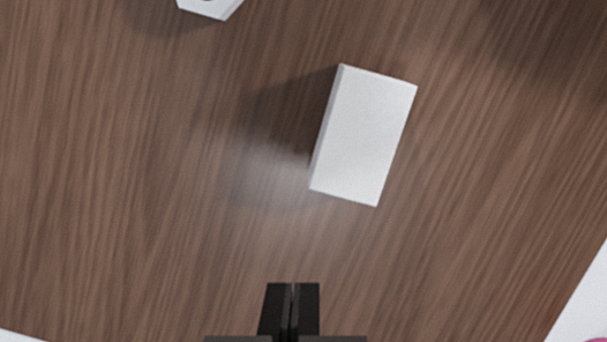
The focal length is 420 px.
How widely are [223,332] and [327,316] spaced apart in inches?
2.60

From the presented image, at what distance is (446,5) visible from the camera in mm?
209

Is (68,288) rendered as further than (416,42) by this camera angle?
Yes

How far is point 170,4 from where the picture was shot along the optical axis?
0.211 meters

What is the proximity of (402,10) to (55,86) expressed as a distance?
18.4cm

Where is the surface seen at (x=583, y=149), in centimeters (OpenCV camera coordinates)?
(15.2, -1.2, 22.9)

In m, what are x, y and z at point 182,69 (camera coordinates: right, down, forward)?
(-0.063, -0.053, 0.220)

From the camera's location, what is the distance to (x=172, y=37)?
215 millimetres

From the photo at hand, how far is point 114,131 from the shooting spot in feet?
0.754

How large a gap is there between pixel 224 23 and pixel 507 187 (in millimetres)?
176

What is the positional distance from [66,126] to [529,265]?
274mm

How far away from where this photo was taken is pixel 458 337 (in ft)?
0.868

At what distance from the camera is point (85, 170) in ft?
0.776

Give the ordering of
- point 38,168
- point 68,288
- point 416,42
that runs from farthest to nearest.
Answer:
1. point 68,288
2. point 38,168
3. point 416,42

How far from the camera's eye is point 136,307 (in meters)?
0.262

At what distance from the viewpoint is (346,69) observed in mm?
191
